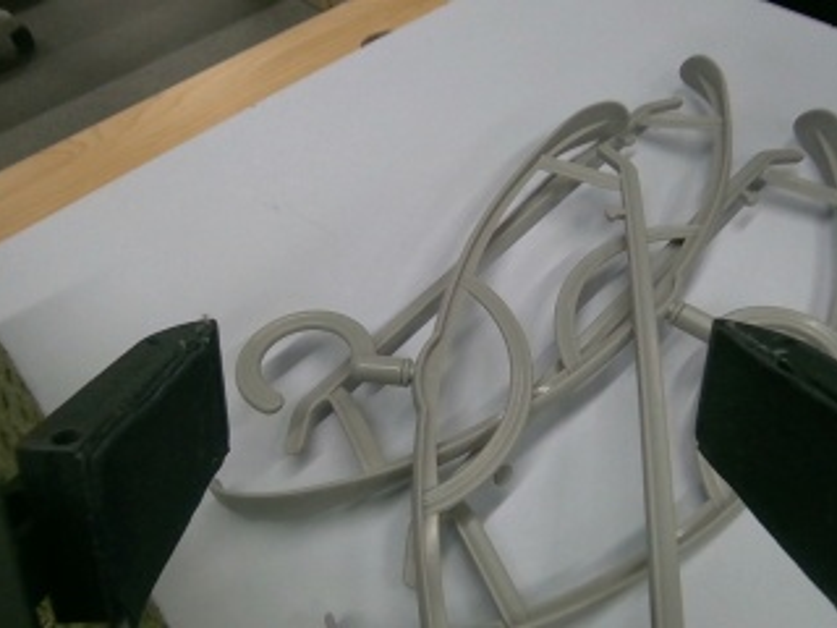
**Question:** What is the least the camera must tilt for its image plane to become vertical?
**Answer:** around 56°

